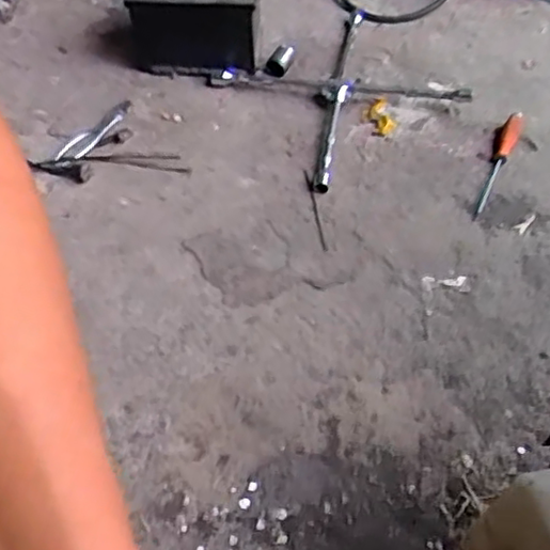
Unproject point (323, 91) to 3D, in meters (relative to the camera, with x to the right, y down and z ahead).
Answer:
(0.095, -0.361, 1.425)

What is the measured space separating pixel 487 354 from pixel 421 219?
29.1 centimetres

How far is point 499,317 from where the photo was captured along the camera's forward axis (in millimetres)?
1093

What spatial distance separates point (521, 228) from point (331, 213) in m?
0.323

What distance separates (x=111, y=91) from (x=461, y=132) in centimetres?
73.5

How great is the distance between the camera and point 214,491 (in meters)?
0.972

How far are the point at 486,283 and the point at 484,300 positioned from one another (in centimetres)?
3.6

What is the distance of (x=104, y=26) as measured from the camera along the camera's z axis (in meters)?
1.670

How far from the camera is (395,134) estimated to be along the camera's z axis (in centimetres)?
137.3

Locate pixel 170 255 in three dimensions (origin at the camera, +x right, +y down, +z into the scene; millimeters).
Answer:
(-181, -33, 1248)

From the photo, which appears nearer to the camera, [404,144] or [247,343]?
[247,343]

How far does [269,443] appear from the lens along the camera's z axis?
1.024 metres

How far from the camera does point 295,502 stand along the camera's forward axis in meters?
0.962

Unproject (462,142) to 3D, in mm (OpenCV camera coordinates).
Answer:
(347, -244, 1331)

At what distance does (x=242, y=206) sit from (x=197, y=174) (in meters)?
0.119

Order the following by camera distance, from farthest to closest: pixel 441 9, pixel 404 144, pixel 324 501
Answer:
pixel 441 9 → pixel 404 144 → pixel 324 501

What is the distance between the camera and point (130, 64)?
162.1cm

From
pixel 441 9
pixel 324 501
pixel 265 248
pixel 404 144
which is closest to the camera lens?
pixel 324 501

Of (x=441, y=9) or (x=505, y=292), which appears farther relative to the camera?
(x=441, y=9)

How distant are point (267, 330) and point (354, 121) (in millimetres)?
504

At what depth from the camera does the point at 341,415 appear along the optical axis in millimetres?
1042

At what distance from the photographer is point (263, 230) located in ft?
4.210
